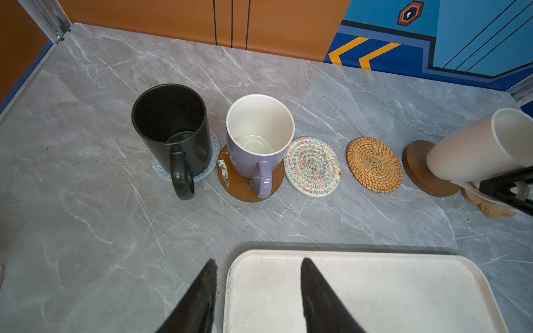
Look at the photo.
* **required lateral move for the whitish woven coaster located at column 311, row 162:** right
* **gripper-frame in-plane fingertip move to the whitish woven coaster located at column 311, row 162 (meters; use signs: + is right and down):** [+0.09, +0.06]
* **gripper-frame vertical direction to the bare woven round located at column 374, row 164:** down
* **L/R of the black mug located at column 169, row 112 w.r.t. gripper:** left
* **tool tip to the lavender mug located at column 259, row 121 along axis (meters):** 0.22
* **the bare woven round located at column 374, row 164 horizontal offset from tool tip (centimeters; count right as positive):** +22
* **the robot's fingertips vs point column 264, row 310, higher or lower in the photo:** higher
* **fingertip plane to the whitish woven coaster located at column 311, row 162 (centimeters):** 23
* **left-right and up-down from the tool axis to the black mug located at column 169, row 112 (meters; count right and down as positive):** [-0.12, -0.03]
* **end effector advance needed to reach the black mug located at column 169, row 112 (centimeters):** 21
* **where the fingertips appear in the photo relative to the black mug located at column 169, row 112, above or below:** below
